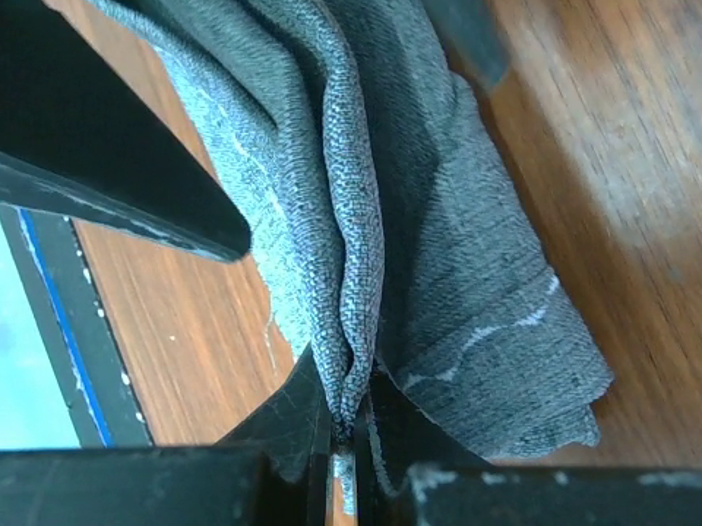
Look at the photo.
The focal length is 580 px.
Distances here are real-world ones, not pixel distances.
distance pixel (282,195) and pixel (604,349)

About 3.3 inches.

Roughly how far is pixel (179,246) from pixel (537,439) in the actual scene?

About 3.6 inches.

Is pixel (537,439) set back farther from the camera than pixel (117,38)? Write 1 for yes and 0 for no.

0

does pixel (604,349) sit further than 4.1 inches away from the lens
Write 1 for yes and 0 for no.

1

